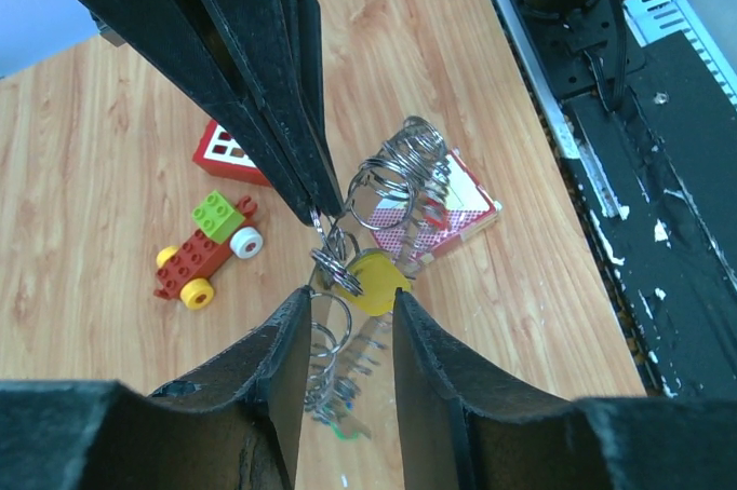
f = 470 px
Question: Euclidean distance, fingertips → the yellow tag? Write numbers in words.
Answer: sixteen millimetres

